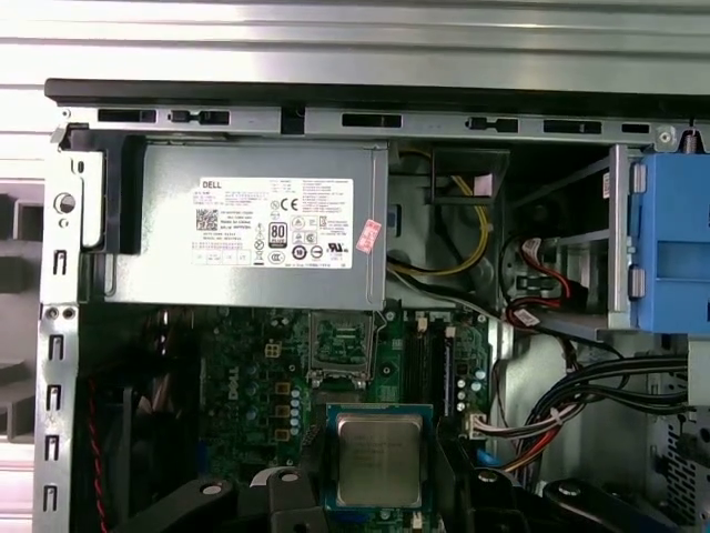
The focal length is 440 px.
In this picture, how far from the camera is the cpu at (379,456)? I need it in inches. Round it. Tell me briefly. The camera sees the cpu at (379,456) at a depth of 6 inches.
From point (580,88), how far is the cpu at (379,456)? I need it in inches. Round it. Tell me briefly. The real-world distance between point (580,88) and the cpu at (379,456) is approximately 14 inches.
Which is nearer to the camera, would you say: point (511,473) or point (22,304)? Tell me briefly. The nearer to the camera, of point (511,473) and point (22,304), is point (511,473).
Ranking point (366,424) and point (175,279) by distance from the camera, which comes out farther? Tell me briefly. In this photo, of point (366,424) and point (175,279), the more distant one is point (175,279).
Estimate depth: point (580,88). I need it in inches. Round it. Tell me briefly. From the lens, point (580,88) is about 15 inches away.
